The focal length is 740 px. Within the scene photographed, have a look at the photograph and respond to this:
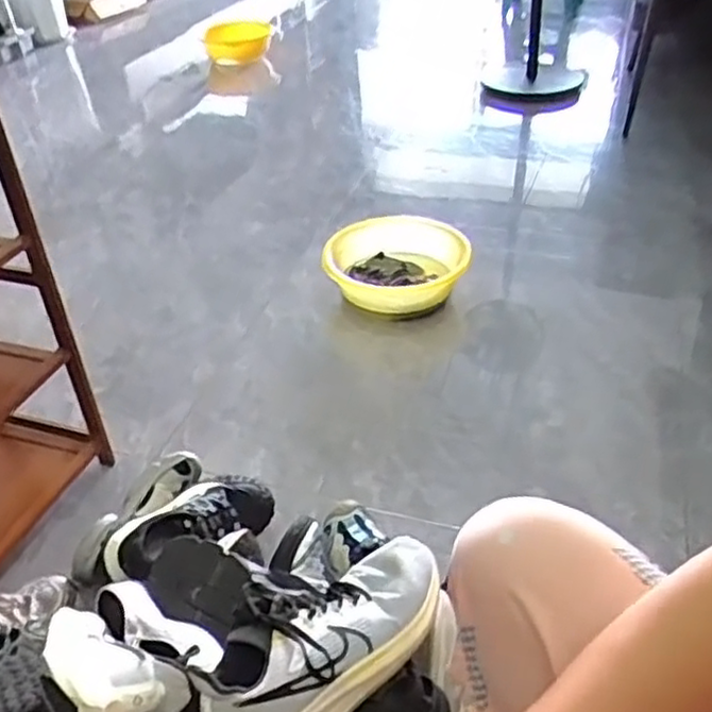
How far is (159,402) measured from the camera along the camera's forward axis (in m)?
1.257

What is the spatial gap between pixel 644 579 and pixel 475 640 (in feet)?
0.371

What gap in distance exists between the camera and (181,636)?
0.741 m

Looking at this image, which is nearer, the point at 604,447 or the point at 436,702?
the point at 436,702

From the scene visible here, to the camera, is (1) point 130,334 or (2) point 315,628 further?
(1) point 130,334

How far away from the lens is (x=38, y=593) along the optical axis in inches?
36.24

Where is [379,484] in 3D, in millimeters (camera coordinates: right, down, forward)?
(35, 189, 1099)

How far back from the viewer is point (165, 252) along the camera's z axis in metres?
1.732

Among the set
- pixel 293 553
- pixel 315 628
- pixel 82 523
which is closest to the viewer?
pixel 315 628

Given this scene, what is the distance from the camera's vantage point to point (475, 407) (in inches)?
48.84

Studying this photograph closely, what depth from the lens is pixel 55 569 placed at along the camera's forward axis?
1.024m

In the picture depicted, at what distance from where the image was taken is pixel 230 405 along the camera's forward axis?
48.38 inches

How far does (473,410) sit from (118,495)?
57.5cm

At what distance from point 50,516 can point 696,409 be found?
39.48 inches

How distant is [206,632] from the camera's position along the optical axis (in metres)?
0.737

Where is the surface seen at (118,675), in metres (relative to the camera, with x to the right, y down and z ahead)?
(-0.188, 0.252, 0.589)

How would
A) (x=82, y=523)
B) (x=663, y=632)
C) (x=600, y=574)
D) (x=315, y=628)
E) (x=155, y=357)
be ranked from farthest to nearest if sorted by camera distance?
(x=155, y=357)
(x=82, y=523)
(x=315, y=628)
(x=600, y=574)
(x=663, y=632)

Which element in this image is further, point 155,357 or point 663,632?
point 155,357

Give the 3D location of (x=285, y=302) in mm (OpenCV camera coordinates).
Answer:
(-140, -107, 1479)

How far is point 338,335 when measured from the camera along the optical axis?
1.389 meters

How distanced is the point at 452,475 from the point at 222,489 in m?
0.342

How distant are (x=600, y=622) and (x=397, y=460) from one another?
2.221 ft

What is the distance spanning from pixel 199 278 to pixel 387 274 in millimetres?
380
